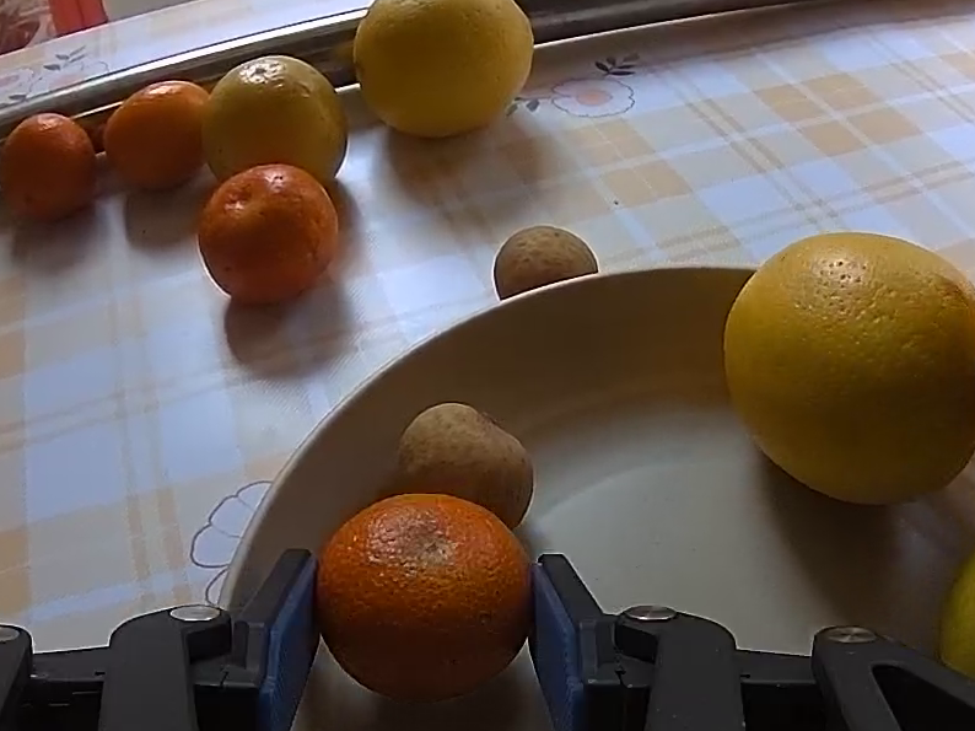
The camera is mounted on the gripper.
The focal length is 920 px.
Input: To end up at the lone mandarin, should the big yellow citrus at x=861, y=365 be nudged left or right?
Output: left
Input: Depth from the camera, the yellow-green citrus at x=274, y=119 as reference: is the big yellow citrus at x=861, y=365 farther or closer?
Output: closer
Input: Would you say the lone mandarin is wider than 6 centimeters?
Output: No
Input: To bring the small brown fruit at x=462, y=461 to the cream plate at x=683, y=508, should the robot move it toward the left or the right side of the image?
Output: right
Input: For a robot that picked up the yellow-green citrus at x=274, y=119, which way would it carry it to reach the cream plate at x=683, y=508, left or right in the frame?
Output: right
